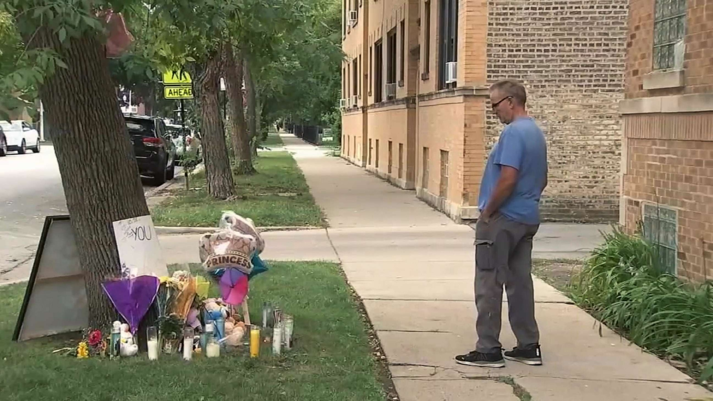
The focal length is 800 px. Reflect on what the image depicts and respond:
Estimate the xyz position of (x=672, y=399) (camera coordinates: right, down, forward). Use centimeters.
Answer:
(185, 117, 469)

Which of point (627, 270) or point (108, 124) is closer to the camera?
point (108, 124)

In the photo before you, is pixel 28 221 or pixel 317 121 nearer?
pixel 28 221

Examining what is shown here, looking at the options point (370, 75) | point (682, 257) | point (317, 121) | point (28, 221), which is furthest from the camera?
point (317, 121)

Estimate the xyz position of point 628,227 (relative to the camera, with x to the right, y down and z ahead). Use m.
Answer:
(2.66, 0.26, 7.82)

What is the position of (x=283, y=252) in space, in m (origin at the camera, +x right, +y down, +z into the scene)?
(-0.96, 0.68, 10.47)

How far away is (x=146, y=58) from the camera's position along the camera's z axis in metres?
7.07

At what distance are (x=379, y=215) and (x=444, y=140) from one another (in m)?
1.80

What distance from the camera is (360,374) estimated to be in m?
4.95

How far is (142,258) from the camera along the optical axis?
5.58m

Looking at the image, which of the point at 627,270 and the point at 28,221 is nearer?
the point at 627,270

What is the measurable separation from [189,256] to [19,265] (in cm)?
211

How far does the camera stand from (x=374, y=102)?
1066 inches

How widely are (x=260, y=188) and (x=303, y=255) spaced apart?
9076mm

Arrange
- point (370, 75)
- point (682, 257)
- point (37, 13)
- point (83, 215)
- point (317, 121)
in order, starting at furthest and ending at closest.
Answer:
point (317, 121) → point (370, 75) → point (682, 257) → point (83, 215) → point (37, 13)

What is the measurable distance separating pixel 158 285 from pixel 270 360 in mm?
891

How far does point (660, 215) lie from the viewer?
7098 millimetres

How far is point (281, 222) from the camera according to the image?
512 inches

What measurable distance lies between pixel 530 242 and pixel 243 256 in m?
1.95

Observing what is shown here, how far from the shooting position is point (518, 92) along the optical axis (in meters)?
5.20

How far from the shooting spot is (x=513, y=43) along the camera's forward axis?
12.8 m

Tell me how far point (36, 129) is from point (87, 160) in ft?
131

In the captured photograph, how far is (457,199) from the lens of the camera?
1332 cm
